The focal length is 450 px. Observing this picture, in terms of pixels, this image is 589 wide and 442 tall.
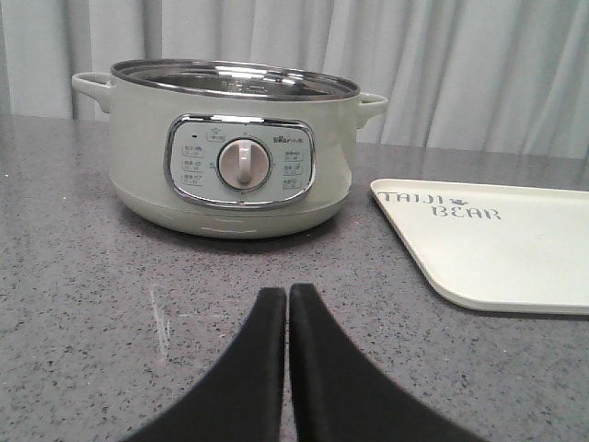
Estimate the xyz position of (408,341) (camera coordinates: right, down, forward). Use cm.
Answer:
(8.3, 9.2, 30.2)

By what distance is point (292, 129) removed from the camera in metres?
0.352

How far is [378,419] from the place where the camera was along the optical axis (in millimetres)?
63

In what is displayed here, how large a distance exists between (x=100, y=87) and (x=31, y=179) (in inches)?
7.07

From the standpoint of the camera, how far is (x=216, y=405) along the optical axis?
67mm

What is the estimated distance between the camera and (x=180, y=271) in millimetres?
355

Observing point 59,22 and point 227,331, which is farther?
point 59,22

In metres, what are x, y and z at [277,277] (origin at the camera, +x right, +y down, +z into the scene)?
(-0.003, 0.060, 0.359)

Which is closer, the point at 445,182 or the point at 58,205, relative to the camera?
the point at 58,205

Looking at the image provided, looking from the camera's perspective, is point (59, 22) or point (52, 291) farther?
point (59, 22)

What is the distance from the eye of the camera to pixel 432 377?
0.894 feet

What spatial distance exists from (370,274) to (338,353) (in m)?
0.303

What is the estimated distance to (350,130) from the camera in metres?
0.413

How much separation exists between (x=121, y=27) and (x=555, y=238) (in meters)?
0.672

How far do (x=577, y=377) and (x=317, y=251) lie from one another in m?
0.206

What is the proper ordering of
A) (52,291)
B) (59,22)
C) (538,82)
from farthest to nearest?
(538,82) → (59,22) → (52,291)

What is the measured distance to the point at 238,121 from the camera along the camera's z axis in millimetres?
340

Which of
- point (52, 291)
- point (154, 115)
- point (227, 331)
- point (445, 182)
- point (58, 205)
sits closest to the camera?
point (227, 331)

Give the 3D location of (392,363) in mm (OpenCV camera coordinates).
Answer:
(68, 99, 281)

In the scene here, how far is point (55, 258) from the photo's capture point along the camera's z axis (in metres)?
0.359

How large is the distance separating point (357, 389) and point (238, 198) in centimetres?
29.0

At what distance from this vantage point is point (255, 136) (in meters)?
0.343

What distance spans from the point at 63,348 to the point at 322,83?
372 millimetres
